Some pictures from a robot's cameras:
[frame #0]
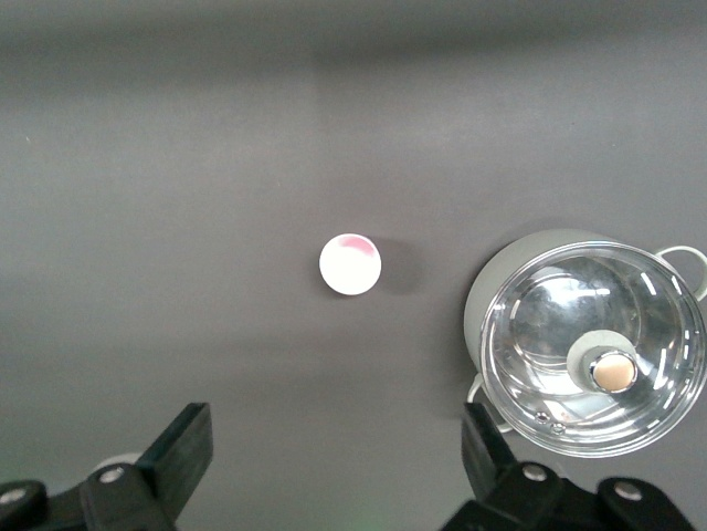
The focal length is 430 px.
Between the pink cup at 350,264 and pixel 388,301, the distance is 8.0 cm.
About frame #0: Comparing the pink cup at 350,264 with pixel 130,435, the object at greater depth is pixel 130,435.
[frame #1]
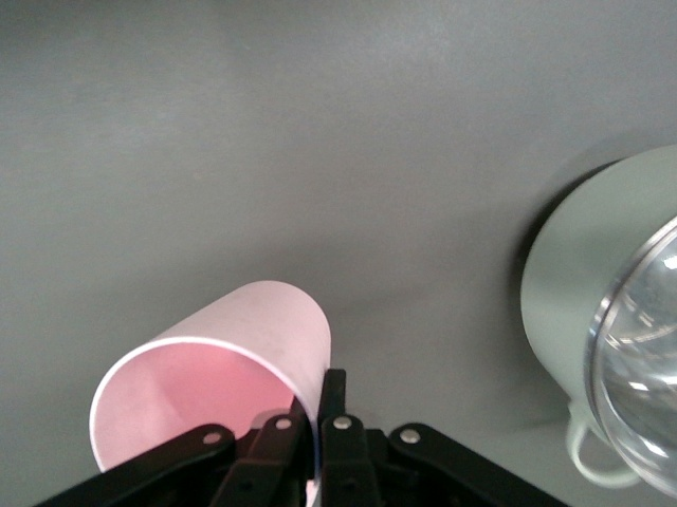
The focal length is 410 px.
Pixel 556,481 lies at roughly 48.0 cm from the camera.
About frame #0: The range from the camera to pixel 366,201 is 60.6 cm.
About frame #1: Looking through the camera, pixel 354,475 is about 9.0 cm away.
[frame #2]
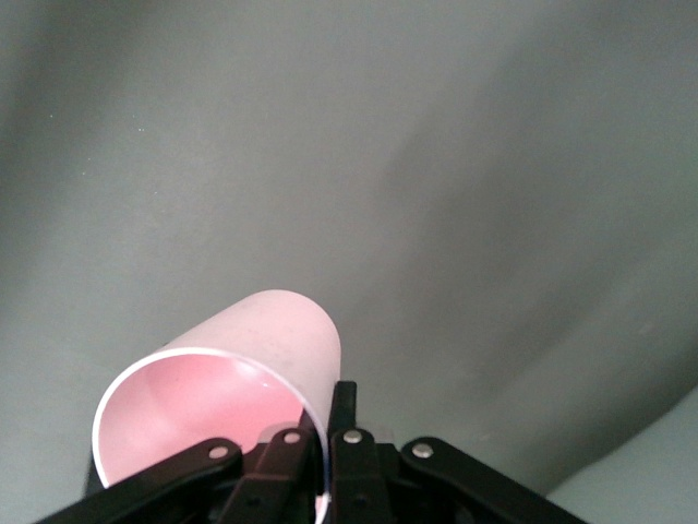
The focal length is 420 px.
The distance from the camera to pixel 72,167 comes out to 55.2 cm.
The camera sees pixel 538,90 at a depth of 51.7 cm.
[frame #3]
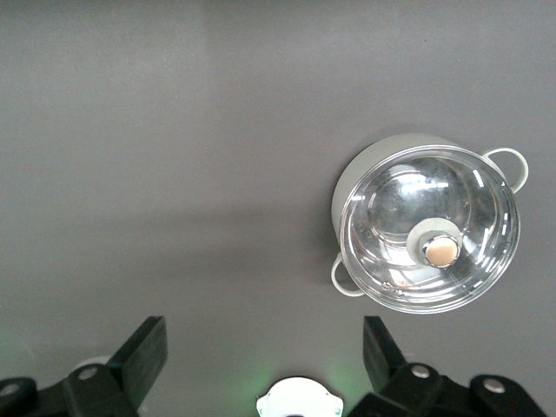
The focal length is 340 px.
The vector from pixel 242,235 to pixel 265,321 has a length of 19.3 cm.
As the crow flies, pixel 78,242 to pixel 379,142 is 60.1 cm.
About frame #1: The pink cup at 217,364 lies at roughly 21.0 cm from the camera.
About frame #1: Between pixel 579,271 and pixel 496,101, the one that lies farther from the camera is pixel 496,101.
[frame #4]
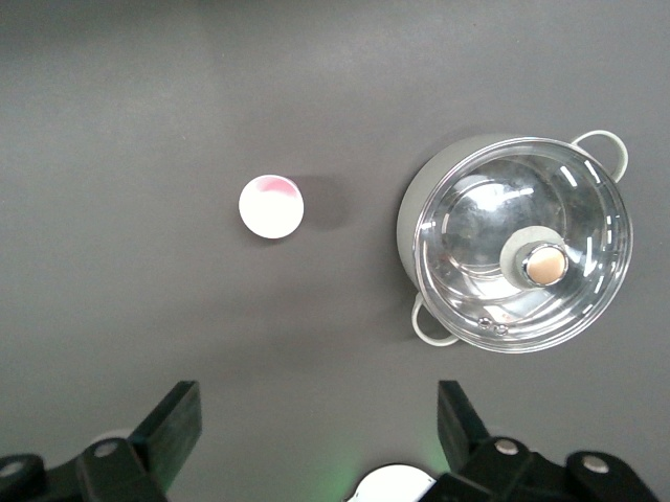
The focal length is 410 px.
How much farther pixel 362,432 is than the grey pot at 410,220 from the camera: 18.6 cm.
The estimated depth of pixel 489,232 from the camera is 54.1 cm.
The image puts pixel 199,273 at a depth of 59.6 cm.
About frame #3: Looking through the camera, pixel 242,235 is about 63.3 cm away.
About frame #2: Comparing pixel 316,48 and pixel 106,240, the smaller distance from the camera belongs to pixel 316,48.
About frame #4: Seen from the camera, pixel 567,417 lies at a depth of 66.4 cm.
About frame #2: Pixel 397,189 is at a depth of 57.0 cm.
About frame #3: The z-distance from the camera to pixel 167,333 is 71.5 cm.
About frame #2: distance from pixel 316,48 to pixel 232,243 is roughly 28.0 cm
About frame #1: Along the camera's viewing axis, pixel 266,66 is 34.4 cm out.
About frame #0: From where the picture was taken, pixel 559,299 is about 55.8 cm away.
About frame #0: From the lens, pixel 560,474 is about 63.7 cm away.
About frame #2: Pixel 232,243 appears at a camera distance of 60.1 cm.
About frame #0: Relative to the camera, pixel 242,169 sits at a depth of 61.7 cm.
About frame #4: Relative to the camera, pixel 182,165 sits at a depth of 55.6 cm.
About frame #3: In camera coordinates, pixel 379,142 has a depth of 54.4 cm.
